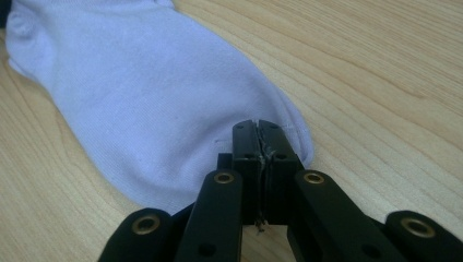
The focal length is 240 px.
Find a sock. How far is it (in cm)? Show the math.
Pixel: (153, 87)
Edges: (89, 154), (211, 32)
Apparent size = √((211 - 89)² + (154 - 32)²) = 173 px
Physical size ≈ 8.0 cm
Distance from the camera = focal length × physical size / apparent size = 240 × 8.0 / 173 = 11.1 cm
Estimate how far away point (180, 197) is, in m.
0.09
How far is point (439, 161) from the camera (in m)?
0.11
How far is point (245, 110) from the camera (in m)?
0.10
